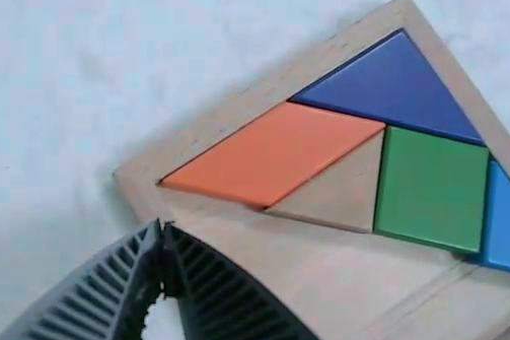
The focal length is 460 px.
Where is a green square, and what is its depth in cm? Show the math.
Position in the image: (431, 188)
Edges: (378, 182), (484, 197)
Apparent size = sqrt((484 - 378)^2 + (197 - 182)^2) = 107 px
Actual size: about 3.5 cm
Distance = focal length * actual size / apparent size = 460 * 3.5 / 107 = 15.0 cm
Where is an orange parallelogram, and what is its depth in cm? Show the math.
Position in the image: (275, 155)
Edges: (252, 121), (295, 188)
Apparent size = sqrt((295 - 252)^2 + (188 - 121)^2) = 80 px
Actual size: about 2.5 cm
Distance = focal length * actual size / apparent size = 460 * 2.5 / 80 = 14.4 cm
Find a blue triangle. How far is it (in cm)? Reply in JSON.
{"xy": [391, 88], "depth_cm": 15.2}
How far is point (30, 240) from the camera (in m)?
0.14
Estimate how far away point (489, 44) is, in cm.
16.9
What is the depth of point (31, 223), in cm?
14.5
